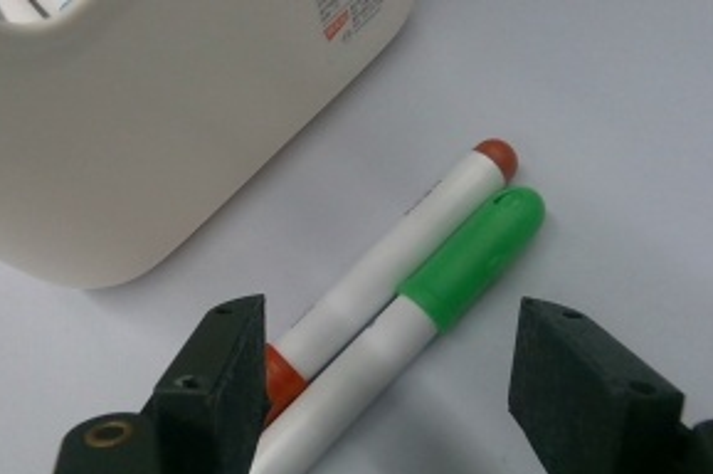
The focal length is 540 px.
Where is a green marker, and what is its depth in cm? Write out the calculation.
Position in the image: (457, 272)
Endpoints: (358, 338), (396, 377)
Span in the image = √((396 - 358)² + (377 - 338)²) = 54 px
True span ≈ 1.4 cm
Depth = focal length × true span / span in the image = 540 × 1.4 / 54 = 14.0 cm
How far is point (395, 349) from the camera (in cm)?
13.6
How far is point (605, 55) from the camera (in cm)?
16.9
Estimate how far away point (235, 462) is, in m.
0.079
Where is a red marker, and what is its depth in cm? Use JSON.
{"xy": [395, 260], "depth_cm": 14.4}
